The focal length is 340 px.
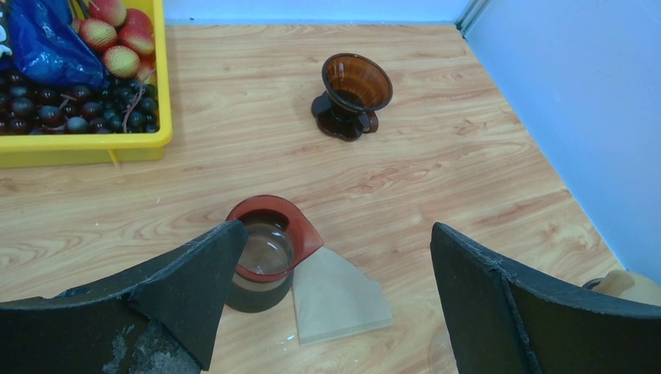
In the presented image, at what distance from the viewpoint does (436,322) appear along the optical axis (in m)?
0.429

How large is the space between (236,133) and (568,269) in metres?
0.561

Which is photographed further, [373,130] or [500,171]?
[500,171]

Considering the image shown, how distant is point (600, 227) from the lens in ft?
2.189

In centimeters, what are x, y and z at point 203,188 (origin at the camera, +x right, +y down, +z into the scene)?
(-16.5, -0.2, 41.6)

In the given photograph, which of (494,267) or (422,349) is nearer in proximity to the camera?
(494,267)

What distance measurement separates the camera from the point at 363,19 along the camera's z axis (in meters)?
0.690

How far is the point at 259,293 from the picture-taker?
32.6cm

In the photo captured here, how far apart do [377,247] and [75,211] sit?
1.159 ft

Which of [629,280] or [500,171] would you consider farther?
[500,171]

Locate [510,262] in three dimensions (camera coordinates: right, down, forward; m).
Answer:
(0.052, 0.022, 0.099)

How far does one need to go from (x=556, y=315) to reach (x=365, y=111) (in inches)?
16.02

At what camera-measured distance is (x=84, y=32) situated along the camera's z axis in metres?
0.373

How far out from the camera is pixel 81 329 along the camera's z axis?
2.23 inches

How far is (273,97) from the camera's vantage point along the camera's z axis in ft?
1.701

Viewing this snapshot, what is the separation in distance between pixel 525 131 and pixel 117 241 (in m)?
0.720

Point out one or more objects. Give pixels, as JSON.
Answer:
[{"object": "red-rimmed glass jug", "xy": [269, 241]}]

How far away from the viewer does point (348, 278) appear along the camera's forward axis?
41.7 centimetres
